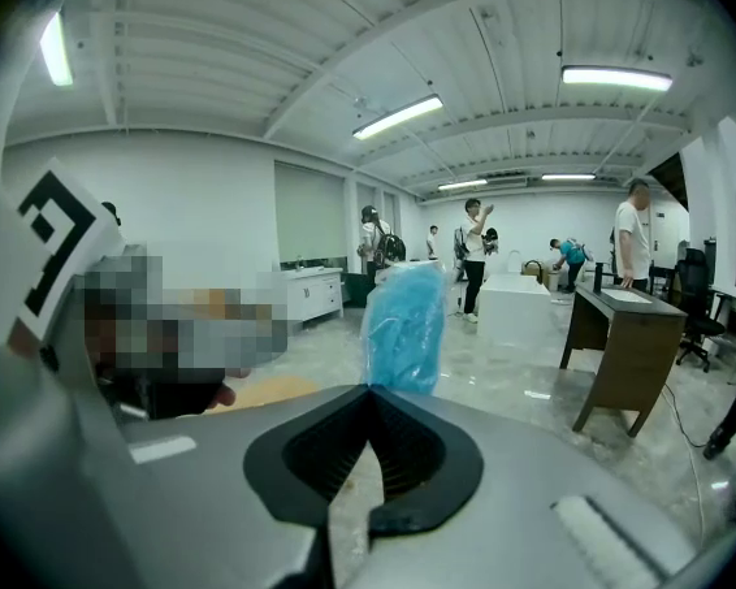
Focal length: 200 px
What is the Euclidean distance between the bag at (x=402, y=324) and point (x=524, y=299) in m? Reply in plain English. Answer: I get 2.12 meters.
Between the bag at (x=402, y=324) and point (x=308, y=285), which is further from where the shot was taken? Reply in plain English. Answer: It would be point (x=308, y=285).
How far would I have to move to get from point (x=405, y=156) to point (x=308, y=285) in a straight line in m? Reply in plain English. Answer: About 2.93 meters.
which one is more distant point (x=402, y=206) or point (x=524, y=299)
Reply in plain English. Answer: Probably point (x=402, y=206).
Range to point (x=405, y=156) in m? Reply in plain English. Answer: 3.15 meters.
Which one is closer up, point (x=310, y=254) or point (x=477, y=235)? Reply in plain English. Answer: Point (x=477, y=235) is closer to the camera.
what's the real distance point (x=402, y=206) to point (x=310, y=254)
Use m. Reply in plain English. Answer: About 2.88 meters, straight-line.
